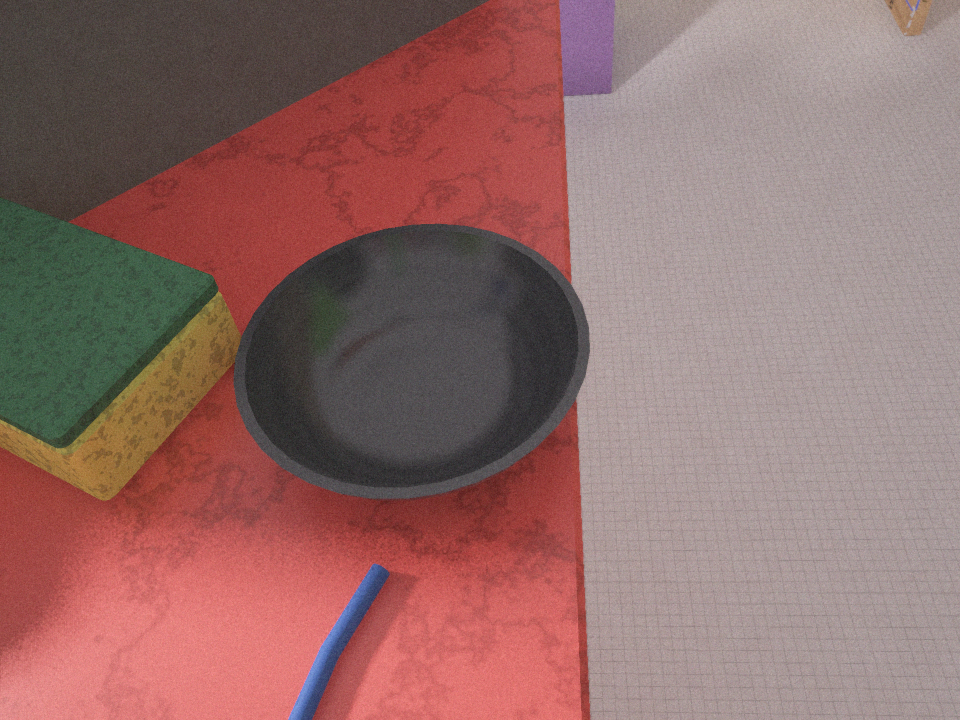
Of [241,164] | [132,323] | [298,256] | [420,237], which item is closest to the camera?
[132,323]

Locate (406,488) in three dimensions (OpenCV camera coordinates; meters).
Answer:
(-0.017, 0.030, 0.193)

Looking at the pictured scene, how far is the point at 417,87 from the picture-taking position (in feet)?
1.135

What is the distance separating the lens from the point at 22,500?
0.758 feet

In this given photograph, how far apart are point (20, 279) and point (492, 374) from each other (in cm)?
14.0

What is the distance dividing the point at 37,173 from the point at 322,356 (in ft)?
0.443

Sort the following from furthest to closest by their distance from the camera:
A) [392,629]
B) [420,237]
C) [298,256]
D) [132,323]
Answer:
[298,256] → [420,237] → [132,323] → [392,629]

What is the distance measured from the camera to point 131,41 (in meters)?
0.288

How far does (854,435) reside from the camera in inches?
42.69

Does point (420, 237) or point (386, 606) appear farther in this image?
point (420, 237)

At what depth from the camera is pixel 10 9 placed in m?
0.258

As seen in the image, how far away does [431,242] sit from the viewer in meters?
0.251

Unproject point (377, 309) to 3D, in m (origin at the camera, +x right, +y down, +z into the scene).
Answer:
(-0.031, -0.015, 0.254)

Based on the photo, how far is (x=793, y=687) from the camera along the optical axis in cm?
89.2

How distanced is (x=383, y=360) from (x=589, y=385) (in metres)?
0.946

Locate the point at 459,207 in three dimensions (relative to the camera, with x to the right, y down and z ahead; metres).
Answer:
(-0.007, -0.054, 0.295)

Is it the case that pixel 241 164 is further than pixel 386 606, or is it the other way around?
pixel 241 164

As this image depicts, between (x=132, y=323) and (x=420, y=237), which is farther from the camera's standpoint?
(x=420, y=237)

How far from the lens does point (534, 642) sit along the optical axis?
0.193m

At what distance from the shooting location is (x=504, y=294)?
0.809 ft

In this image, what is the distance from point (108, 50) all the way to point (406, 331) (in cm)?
14.7

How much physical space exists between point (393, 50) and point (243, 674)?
272 mm

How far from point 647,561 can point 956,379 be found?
0.511 metres
